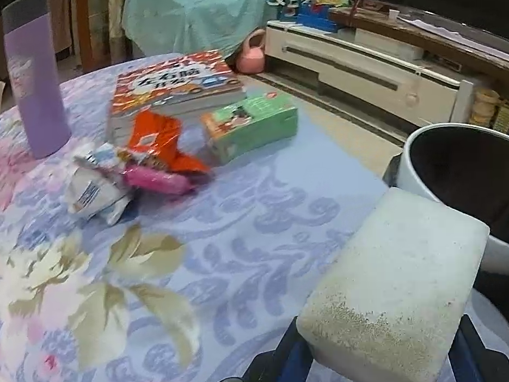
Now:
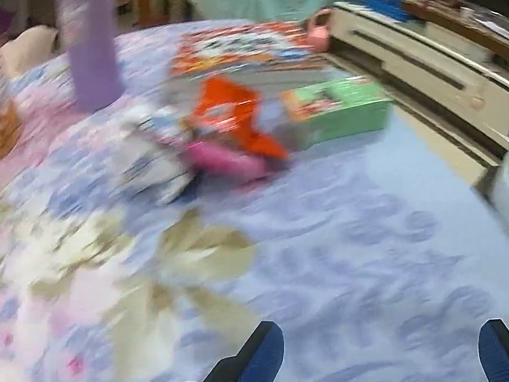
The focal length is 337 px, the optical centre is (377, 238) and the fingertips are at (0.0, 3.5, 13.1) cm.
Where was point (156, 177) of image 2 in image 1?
[102, 202]
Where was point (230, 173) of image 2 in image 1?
[161, 190]
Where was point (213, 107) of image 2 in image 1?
[144, 137]
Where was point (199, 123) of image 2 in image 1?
[133, 153]
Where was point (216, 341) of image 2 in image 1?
[158, 324]
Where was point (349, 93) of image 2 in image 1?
[260, 107]
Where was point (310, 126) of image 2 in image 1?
[226, 142]
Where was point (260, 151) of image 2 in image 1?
[185, 169]
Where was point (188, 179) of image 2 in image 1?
[128, 200]
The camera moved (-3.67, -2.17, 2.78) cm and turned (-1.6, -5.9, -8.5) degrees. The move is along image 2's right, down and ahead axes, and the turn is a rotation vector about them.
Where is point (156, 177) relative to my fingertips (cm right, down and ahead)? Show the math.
Match in image 1: (102, 202)
Lens distortion: too large to triangulate
Estimated depth ≈ 16.9 cm
Right of the camera ≈ -13.4 cm
Down from the camera ≈ -3.7 cm
From the fingertips = (right, down, depth) - fingertips = (-13.4, -3.7, 16.9) - (0.0, 3.5, 13.1) = (-13.4, -7.2, 3.8) cm
Between the fingers? no
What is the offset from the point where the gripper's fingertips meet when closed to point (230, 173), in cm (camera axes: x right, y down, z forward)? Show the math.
Match in image 1: (161, 190)
Lens distortion: too large to triangulate
Estimated depth ≈ 19.0 cm
Right of the camera ≈ -9.0 cm
Down from the camera ≈ -4.0 cm
From the fingertips = (right, down, depth) - fingertips = (-9.0, -4.0, 19.0) - (0.0, 3.5, 13.1) = (-9.0, -7.5, 5.9) cm
Between the fingers? no
